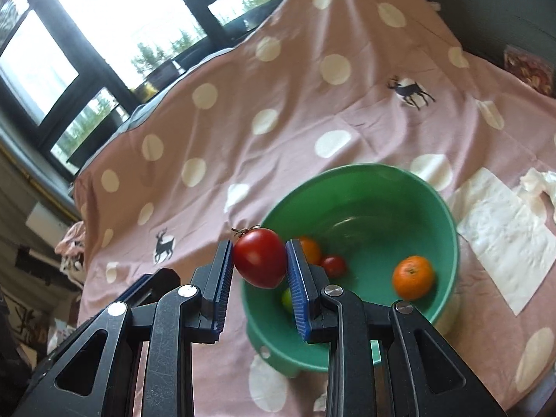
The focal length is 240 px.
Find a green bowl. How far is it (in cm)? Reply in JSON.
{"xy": [375, 215], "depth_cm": 25.5}
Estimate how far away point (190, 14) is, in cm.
96.5
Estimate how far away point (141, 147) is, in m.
0.587
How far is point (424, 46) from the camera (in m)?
0.342
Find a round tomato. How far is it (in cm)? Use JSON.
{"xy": [259, 253], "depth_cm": 10.8}
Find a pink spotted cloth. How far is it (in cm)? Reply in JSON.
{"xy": [298, 101], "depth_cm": 49.1}
